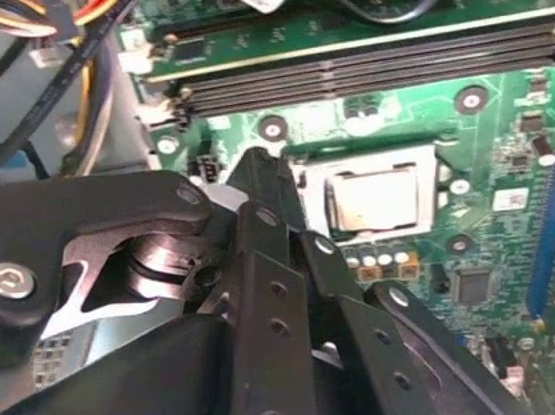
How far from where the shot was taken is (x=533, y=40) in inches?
7.31

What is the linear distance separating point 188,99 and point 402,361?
5.36 inches

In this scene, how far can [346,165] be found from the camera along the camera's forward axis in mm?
218

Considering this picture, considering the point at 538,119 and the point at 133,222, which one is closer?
the point at 133,222

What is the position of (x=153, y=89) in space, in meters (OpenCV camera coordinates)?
(-0.042, -0.040, 0.176)

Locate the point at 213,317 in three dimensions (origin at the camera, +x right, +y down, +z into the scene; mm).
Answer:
(-11, 19, 88)

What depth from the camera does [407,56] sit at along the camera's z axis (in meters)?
0.190

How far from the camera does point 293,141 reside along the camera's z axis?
21.8cm

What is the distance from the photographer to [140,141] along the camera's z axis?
0.227 m

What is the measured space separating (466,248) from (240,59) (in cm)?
15.3

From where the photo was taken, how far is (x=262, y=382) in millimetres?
70

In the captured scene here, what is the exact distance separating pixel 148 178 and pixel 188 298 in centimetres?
2.7

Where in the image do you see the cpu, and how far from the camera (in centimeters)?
(375, 196), 22.7 centimeters

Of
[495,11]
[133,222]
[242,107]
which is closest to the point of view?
[133,222]

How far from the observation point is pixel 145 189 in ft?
0.346

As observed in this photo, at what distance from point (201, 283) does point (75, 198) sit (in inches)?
1.37

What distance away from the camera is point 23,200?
0.275ft

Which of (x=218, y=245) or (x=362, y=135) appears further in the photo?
(x=362, y=135)
